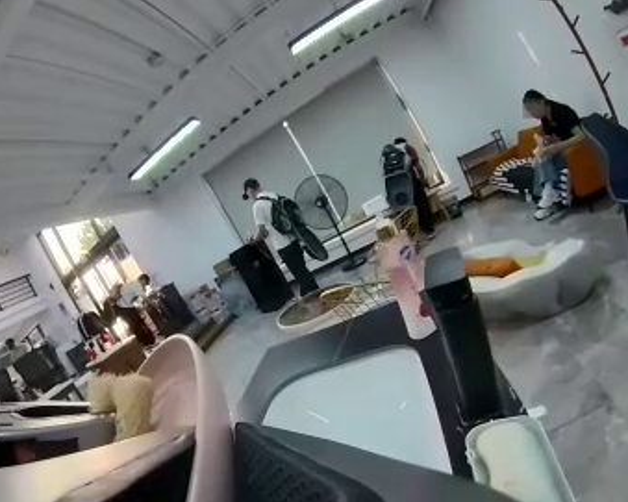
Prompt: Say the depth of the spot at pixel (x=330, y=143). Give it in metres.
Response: 4.59 meters.

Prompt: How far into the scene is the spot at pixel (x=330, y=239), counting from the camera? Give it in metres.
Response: Depth: 4.64 meters.

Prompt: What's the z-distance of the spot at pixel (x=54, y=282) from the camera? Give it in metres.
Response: 4.25 meters, roughly.

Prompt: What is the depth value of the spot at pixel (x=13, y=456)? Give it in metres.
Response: It's 0.08 meters away.

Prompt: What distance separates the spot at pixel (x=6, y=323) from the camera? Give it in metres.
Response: About 3.72 meters.

